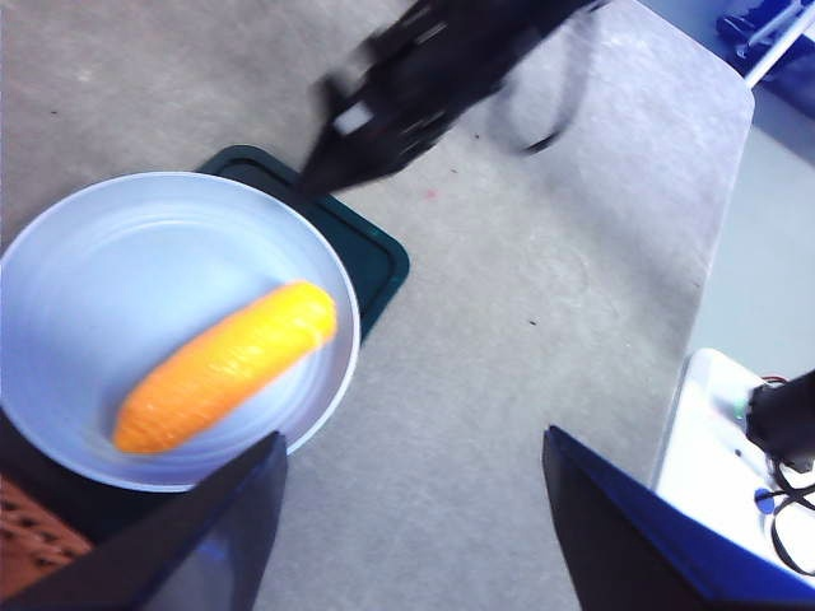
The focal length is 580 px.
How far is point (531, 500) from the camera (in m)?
0.387
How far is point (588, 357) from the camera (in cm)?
45.8
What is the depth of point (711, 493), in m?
0.435
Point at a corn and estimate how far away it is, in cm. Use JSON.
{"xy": [223, 369], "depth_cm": 32.4}
